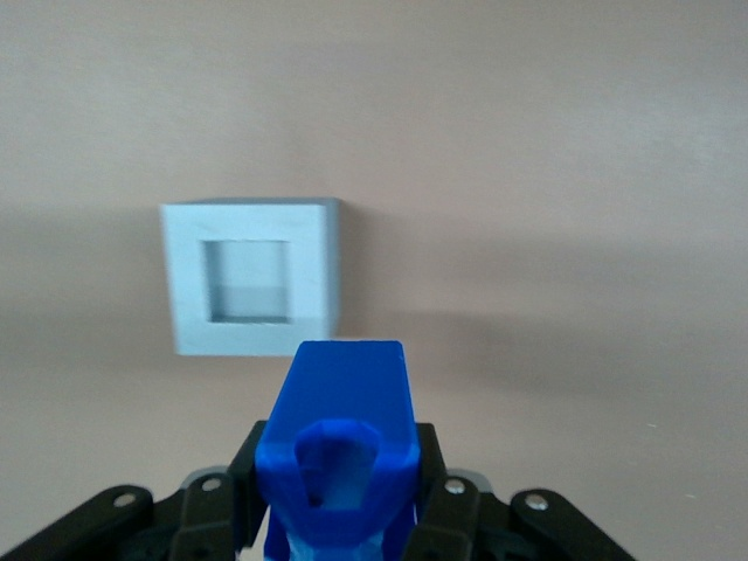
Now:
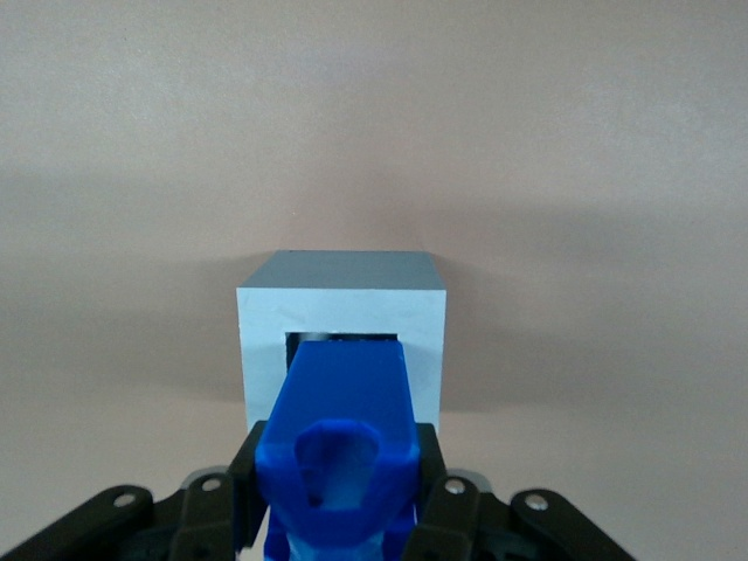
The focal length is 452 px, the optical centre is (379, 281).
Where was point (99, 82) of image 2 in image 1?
[67, 60]
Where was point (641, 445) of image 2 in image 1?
[532, 369]
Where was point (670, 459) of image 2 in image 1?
[559, 382]
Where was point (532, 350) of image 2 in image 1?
[430, 282]
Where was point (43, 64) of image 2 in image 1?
[22, 46]
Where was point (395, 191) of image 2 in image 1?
[307, 146]
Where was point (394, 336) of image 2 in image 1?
[287, 245]
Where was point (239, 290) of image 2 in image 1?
[163, 206]
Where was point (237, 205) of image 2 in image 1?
[180, 159]
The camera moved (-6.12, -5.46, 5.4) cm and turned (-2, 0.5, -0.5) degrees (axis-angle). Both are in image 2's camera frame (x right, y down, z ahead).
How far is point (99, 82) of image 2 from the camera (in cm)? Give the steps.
Same point in image 1: (67, 60)
Lens distortion: small
Corrected for the turn = (67, 60) rotated by (2, -0.5, 0.5) degrees = (57, 36)
Parallax in y = 36 - 82 = -46 px
Pixels from centre = 36 - 281 = -245 px
Depth = (focal length * move down - pixels from centre * move ahead) / parallax = (452 * (-5.46) - (-245) * 5.4) / (-46) = (-2467.92 - (-1323)) / (-46) = -1144.92 / (-46) = 24.9 cm
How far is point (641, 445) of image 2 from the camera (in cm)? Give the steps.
Same point in image 1: (532, 369)
Lens distortion: small
Corrected for the turn = (532, 369) rotated by (2, -0.5, 0.5) degrees = (526, 354)
Parallax in x = 526 - 641 = -115 px
Pixels from centre = 526 - 379 = 147 px
Depth = (focal length * move right - pixels from centre * move ahead) / parallax = (452 * (-6.12) - 147 * 5.4) / (-115) = (-2766.24 - 793.8) / (-115) = -3560.04 / (-115) = 31.0 cm
